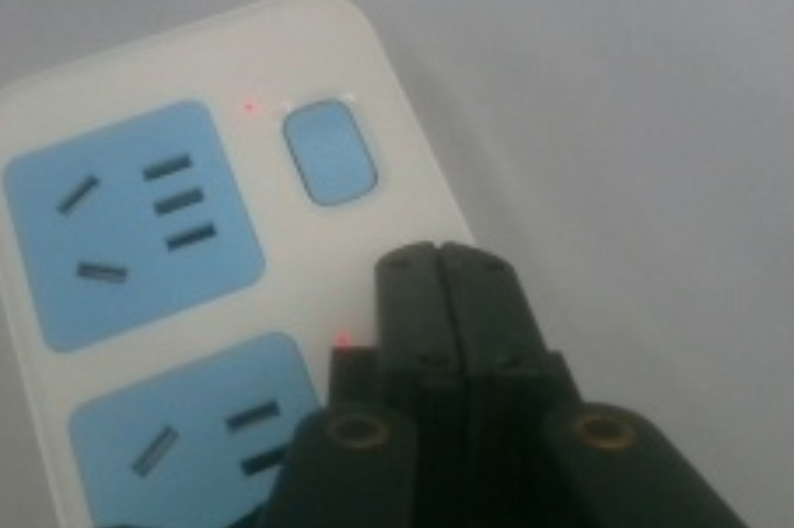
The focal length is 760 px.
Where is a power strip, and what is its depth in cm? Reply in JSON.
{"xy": [208, 176], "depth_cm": 12.1}
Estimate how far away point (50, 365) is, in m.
0.111
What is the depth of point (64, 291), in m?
0.115
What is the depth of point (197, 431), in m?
0.108
